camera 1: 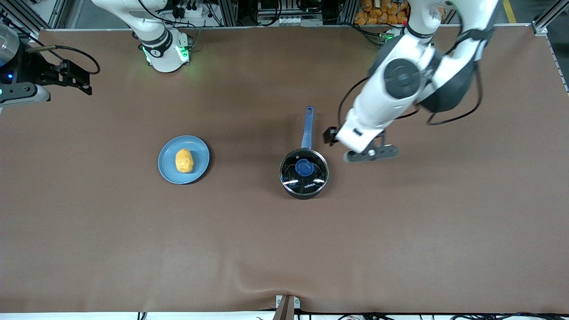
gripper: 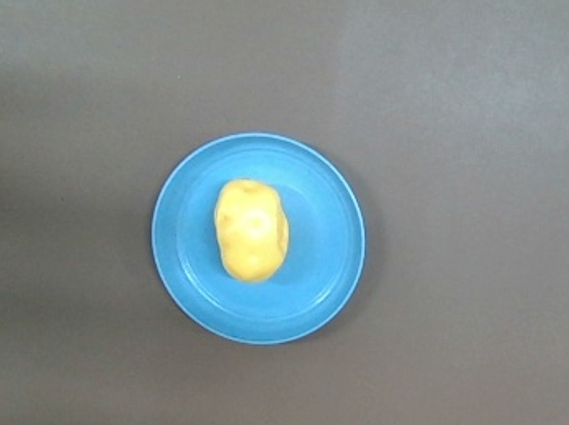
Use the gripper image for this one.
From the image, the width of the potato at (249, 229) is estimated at 6.3 centimetres.
